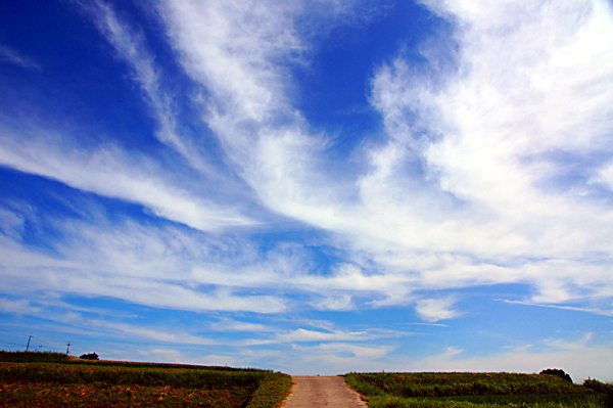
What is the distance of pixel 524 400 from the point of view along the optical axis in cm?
2472

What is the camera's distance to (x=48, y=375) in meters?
27.0

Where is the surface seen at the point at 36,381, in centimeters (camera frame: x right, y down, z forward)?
(-2252, 1482, 2611)

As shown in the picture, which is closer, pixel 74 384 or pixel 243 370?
pixel 74 384

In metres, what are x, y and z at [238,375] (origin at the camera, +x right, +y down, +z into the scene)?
(-6.24, 15.77, 28.78)

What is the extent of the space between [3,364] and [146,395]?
1617cm

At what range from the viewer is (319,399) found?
2108 cm

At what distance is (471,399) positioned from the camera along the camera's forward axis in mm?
24562

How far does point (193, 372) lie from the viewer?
2894 cm

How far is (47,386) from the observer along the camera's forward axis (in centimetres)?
2498

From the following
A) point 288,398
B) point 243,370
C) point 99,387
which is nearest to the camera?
point 288,398

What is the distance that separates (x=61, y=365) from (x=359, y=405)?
2783 centimetres

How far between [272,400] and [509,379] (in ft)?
92.6

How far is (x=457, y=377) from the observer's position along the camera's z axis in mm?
32750

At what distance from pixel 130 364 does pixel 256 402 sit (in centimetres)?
2336

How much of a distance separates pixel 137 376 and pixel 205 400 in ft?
26.8

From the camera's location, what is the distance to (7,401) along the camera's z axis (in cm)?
2167

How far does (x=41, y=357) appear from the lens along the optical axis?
37219mm

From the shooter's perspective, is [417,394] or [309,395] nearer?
[309,395]

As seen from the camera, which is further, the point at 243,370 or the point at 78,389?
the point at 243,370

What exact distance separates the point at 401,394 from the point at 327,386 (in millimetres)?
7336

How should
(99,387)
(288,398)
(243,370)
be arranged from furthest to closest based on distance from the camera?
(243,370), (99,387), (288,398)

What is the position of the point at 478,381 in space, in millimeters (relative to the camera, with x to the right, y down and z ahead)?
(17260, 17824, 31406)
